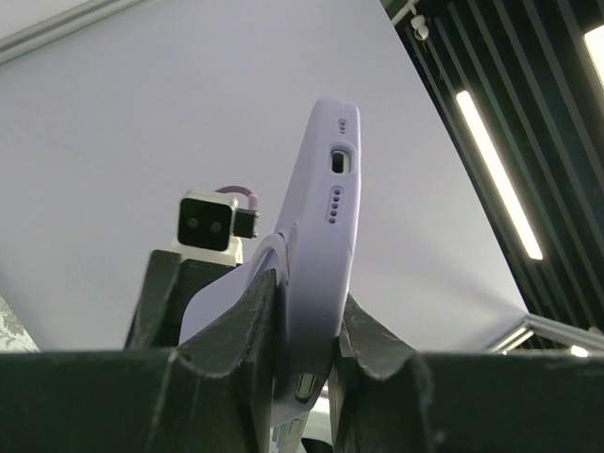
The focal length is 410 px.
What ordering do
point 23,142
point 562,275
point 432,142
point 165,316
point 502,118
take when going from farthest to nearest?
point 562,275 > point 502,118 > point 432,142 > point 23,142 > point 165,316

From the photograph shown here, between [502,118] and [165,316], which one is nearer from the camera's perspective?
[165,316]

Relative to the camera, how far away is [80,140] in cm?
77.7

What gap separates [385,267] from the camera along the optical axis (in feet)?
2.926

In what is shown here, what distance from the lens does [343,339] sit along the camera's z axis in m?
0.091

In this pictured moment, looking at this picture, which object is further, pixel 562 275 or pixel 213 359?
pixel 562 275

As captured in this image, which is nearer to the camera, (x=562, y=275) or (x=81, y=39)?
(x=81, y=39)

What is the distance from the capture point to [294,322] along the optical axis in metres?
0.100

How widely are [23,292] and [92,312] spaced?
127mm

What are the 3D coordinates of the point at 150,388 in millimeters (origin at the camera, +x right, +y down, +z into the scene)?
(-14, 15, 38)

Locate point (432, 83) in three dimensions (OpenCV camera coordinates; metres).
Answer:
(0.867, -0.946, 2.672)

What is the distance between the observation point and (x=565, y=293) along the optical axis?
261.0 centimetres

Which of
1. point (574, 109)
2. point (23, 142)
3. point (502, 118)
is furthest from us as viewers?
point (502, 118)

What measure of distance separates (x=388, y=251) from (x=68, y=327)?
0.665 meters

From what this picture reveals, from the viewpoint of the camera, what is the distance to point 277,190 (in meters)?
0.849

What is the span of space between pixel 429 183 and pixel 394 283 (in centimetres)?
23.5

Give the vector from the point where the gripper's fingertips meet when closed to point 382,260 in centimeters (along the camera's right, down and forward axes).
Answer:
(17.7, 5.4, 74.1)

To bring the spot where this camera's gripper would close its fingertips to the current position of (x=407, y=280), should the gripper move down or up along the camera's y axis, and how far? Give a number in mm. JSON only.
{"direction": "down", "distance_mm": 101}

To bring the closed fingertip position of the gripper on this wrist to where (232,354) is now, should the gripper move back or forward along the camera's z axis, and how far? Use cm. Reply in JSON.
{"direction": "back", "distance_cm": 7.4}

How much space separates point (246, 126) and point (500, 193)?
2273 millimetres

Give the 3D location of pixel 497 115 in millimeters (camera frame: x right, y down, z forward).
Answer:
(1132, -640, 2317)

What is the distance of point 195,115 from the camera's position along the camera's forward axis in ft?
2.670

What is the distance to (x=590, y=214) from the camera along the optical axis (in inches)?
80.51

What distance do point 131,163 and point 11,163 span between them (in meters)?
0.210

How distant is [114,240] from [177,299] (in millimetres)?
598

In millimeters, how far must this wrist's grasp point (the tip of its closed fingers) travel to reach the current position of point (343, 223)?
56

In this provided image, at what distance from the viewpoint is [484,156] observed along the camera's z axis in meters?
2.559
